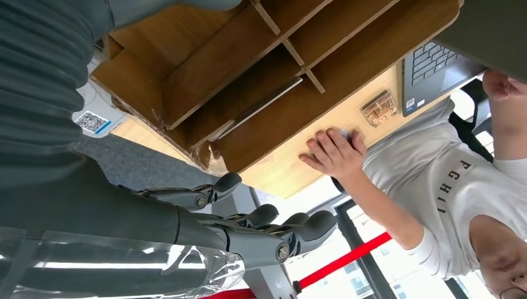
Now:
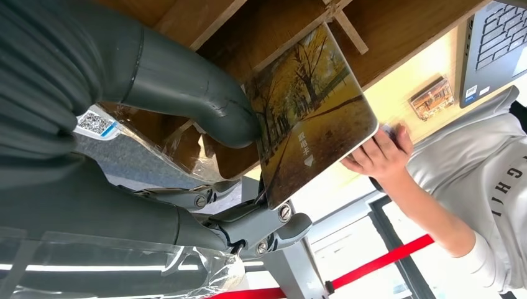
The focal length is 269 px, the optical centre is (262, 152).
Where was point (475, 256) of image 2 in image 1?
[423, 248]
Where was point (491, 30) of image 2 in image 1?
[419, 55]
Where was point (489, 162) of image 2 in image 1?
[433, 165]
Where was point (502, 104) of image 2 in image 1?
[442, 114]
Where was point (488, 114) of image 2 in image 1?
[431, 123]
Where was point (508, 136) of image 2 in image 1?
[447, 141]
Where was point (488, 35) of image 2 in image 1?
[418, 58]
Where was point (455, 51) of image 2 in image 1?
[395, 70]
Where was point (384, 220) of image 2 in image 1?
[348, 222]
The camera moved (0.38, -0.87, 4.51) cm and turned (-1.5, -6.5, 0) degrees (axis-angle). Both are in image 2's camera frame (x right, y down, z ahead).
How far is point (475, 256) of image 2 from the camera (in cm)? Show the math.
In image 1: (423, 248)
Lens distortion: small
With the camera's turn undone = (423, 248) rotated by (1.5, 6.5, 0) degrees = (466, 247)
Parallax in x = 466 - 475 = -9 px, too small to triangulate
Depth by eye ~ 66.2 cm
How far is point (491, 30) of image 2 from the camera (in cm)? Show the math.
In image 1: (419, 55)
Lens distortion: small
With the camera's turn undone = (419, 55) rotated by (1.5, 6.5, 0) degrees = (465, 39)
Parallax in x = 465 - 491 = -26 px
Pixels from centre = 465 - 262 = 203 px
Depth = (focal length * move right - pixels from centre * move ahead) / parallax = (269 * 0.38 - 203 * 4.51) / (-26) = (102.22 - 915.53) / (-26) = -813.31 / (-26) = 31.3 cm
